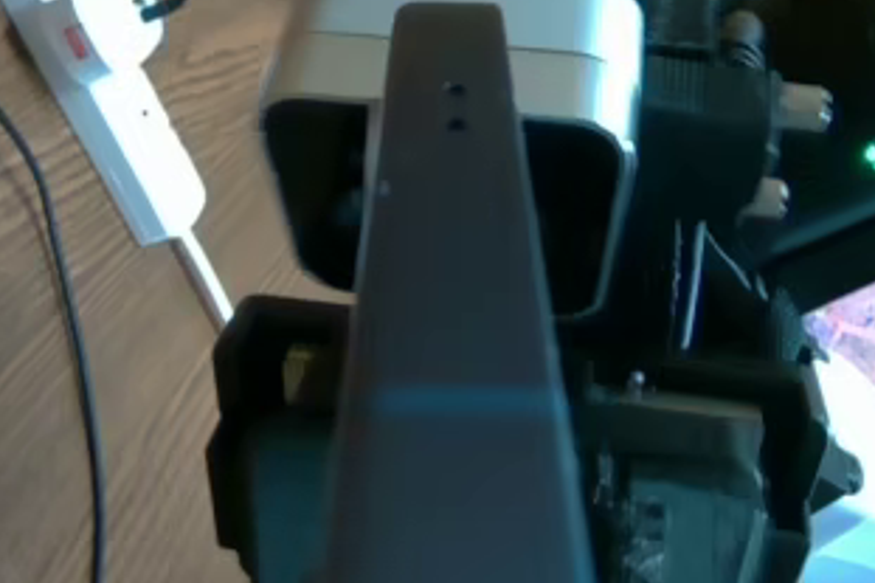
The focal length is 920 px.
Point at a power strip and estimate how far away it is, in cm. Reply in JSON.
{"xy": [74, 9], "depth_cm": 47.4}
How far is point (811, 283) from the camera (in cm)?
21.0
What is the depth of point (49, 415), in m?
0.450
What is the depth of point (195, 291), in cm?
59.1
